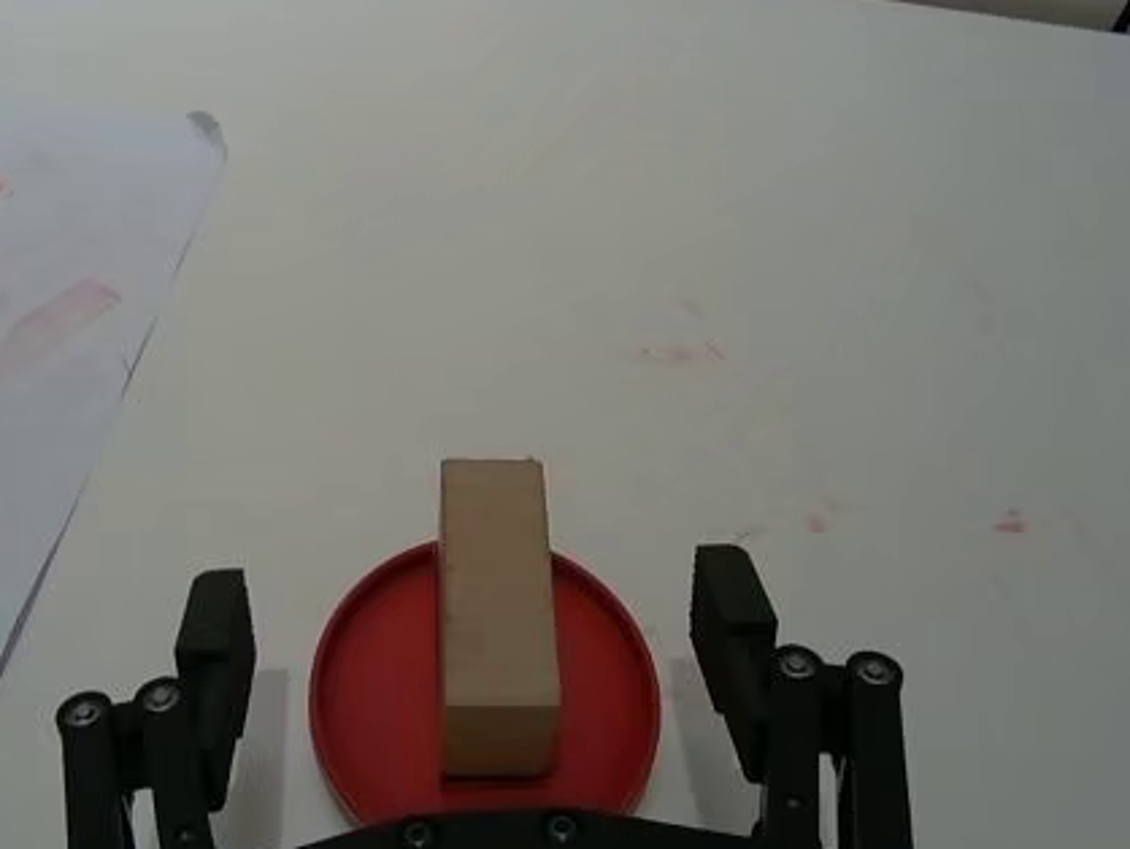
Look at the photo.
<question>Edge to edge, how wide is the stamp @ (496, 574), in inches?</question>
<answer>Maybe 0.8in.</answer>
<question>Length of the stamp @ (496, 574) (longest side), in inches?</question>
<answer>Somewhere around 2.2in.</answer>
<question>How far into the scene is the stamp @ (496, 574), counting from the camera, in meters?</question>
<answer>0.182m from the camera.</answer>
